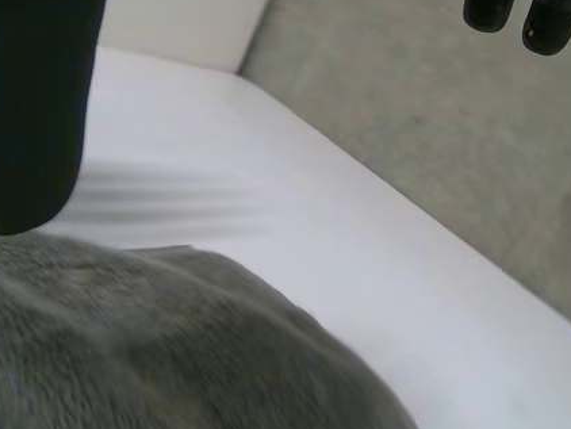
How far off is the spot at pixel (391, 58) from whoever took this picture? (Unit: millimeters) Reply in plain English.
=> The z-distance from the camera to the spot at pixel (391, 58) is 750 millimeters.
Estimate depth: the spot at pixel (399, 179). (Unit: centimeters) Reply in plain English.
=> The spot at pixel (399, 179) appears at a camera distance of 75.0 centimeters.
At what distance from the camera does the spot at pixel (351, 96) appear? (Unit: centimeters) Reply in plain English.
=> In camera coordinates, the spot at pixel (351, 96) has a depth of 80.0 centimeters.
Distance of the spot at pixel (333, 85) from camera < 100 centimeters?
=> yes
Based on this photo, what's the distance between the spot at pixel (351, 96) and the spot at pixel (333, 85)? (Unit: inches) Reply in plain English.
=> Measured point to point, the spot at pixel (351, 96) and the spot at pixel (333, 85) are 1.5 inches apart.
